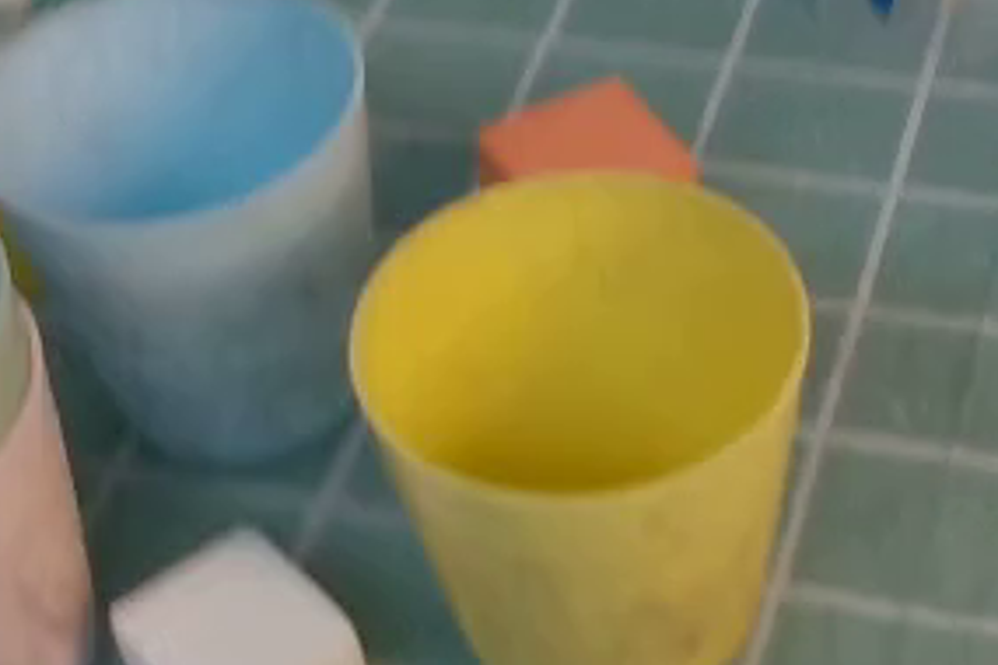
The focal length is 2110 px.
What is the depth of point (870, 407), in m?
0.469
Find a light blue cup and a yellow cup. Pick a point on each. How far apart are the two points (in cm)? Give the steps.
Light blue cup: pixel (166, 134), depth ≈ 46.0 cm
Yellow cup: pixel (579, 351), depth ≈ 42.1 cm
Offset in the image plane ≈ 10.1 cm
Depth offset = 46.0 - 42.1 = 3.9 cm
Total distance = √(offset in the image plane² + depth offset²) = √(10.1² + 3.9²) = 10.8 cm
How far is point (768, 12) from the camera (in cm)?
57.4
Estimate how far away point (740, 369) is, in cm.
39.3
